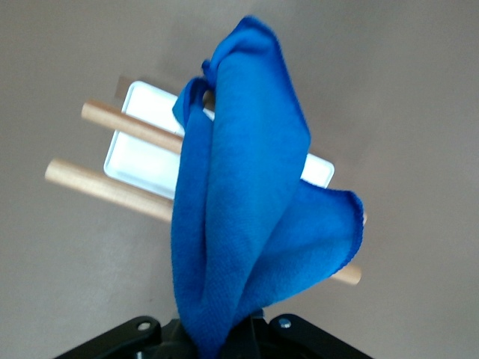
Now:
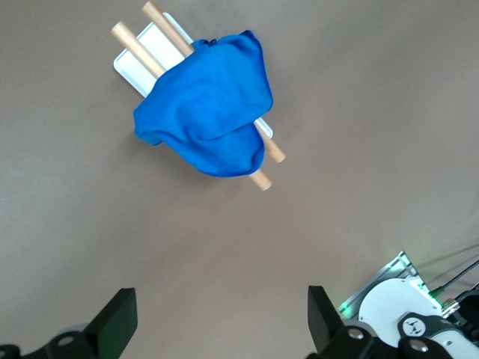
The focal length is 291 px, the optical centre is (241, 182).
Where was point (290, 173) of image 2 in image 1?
[376, 203]
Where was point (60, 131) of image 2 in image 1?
[85, 263]
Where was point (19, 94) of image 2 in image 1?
[29, 243]
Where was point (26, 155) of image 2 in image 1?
[63, 300]
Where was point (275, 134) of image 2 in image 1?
[337, 167]
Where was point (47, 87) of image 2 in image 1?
[51, 224]
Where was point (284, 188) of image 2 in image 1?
[375, 224]
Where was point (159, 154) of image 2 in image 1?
hidden
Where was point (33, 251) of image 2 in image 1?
out of view
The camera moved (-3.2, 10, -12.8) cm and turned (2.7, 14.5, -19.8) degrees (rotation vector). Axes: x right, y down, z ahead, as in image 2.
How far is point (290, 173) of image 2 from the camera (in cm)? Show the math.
Match in image 1: (376, 203)
Lens distortion: small
With the camera's turn undone = (376, 203) rotated by (-2.7, -14.5, 19.8) degrees = (280, 244)
Parallax in y = 244 - 173 = 71 px
Pixels from centre = 244 - 182 = 62 px
Depth = (focal length * move down - pixels from centre * move ahead) / parallax = (291 * 10 - 62 * (-12.8)) / 71 = (2910 - (-793.6)) / 71 = 3703.6 / 71 = 52.2 cm
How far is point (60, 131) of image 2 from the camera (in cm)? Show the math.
Match in image 1: (85, 263)
Lens distortion: small
With the camera's turn undone = (85, 263) rotated by (-2.7, -14.5, 19.8) degrees = (-56, 211)
Parallax in x = -56 - 60 = -116 px
Pixels from centre = -56 - 241 = -297 px
Depth = (focal length * move right - pixels from centre * move ahead) / parallax = (291 * (-3.2) - (-297) * (-12.8)) / (-116) = (-931.2 - 3801.6) / (-116) = -4732.8 / (-116) = 40.8 cm
